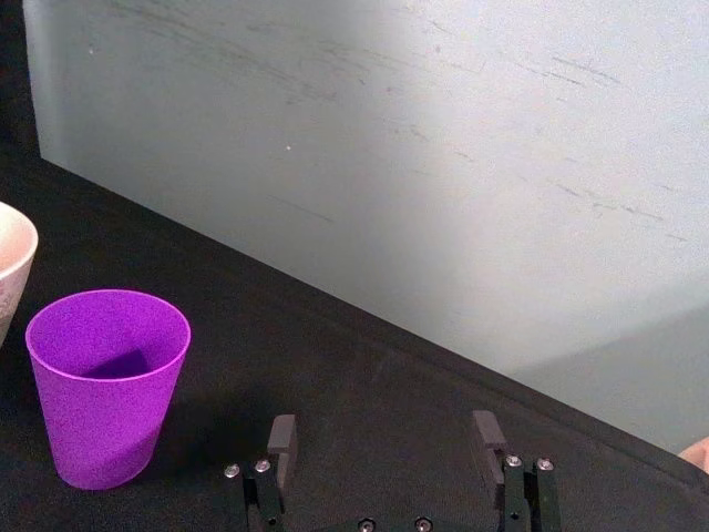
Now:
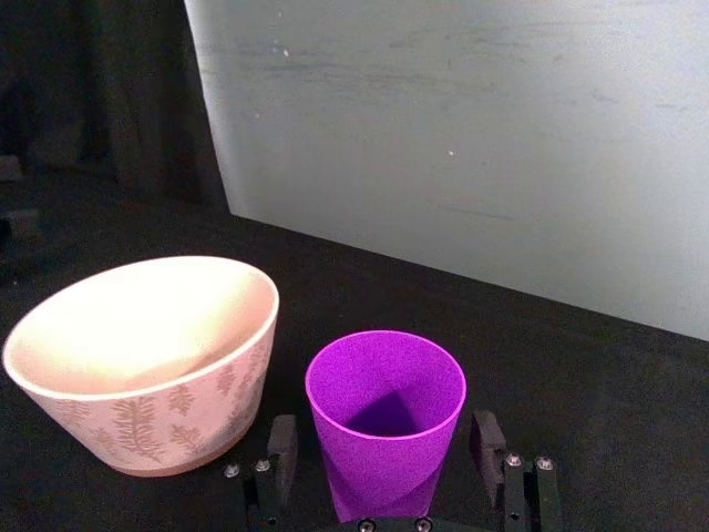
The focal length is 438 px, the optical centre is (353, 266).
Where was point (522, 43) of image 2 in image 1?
[364, 66]
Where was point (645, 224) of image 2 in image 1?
[432, 247]
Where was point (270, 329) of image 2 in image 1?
[17, 276]
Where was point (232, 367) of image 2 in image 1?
out of view
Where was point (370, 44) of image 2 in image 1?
[228, 19]
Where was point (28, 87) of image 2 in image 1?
out of view
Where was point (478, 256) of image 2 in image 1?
[297, 250]
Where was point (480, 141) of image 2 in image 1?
[315, 143]
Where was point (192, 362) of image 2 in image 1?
out of view
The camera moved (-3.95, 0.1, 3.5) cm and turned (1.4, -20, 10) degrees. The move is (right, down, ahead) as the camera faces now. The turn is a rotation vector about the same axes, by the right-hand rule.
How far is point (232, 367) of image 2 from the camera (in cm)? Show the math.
Same point in image 1: out of view, so can't triangulate
Estimated depth ≈ 20.1 cm
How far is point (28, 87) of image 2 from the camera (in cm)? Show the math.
Same point in image 1: out of view, so can't triangulate
Estimated depth ≈ 69.1 cm
